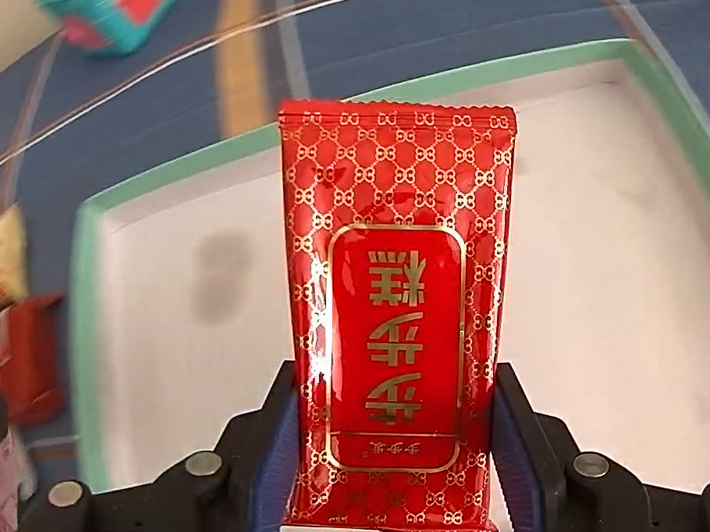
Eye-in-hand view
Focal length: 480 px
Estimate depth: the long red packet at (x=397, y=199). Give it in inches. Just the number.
4.0
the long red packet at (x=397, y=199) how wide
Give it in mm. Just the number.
46
